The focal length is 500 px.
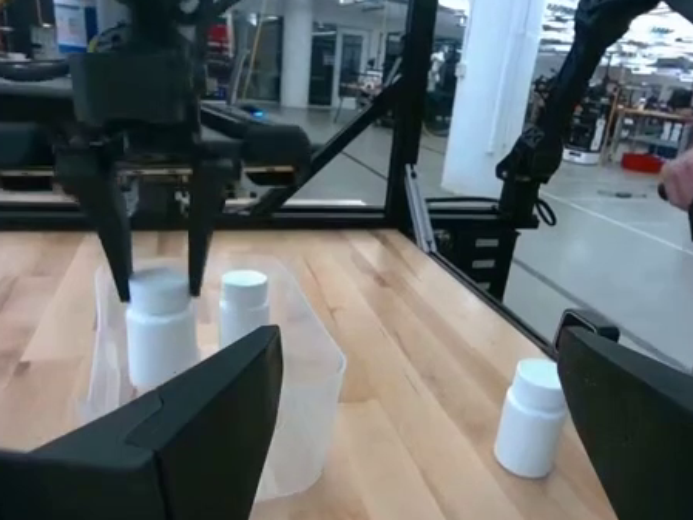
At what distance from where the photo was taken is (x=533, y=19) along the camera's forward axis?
2.763 meters

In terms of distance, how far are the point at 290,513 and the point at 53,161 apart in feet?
0.711

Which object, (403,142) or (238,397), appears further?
(403,142)

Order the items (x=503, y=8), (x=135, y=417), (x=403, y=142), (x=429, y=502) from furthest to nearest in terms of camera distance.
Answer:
1. (x=503, y=8)
2. (x=403, y=142)
3. (x=429, y=502)
4. (x=135, y=417)

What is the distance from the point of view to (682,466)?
6.6cm

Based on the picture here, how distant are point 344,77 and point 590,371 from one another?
3385 mm

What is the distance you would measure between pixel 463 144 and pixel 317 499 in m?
3.012

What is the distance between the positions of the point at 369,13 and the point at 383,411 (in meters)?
3.294

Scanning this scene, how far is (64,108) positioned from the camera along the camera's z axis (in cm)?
26.4

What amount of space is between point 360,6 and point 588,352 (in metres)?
3.460

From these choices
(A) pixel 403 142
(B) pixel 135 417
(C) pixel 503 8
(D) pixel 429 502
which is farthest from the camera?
(C) pixel 503 8

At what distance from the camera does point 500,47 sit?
111.90 inches

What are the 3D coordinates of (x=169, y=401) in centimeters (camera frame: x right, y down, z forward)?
(-2.5, 2.0, 7.2)

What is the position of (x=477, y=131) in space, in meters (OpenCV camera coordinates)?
(0.806, -0.783, 3.011)

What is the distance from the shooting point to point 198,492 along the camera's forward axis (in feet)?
0.225

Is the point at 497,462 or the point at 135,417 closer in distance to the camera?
the point at 135,417

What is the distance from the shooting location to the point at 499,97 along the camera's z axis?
115.32 inches

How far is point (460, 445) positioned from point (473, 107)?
2.954 meters

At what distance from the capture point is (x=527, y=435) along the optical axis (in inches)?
10.89

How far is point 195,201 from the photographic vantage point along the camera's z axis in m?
0.286

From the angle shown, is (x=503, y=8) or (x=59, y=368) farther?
(x=503, y=8)

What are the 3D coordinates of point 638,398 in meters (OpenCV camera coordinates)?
(0.046, 0.022, 0.075)

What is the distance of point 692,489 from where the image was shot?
0.064 m
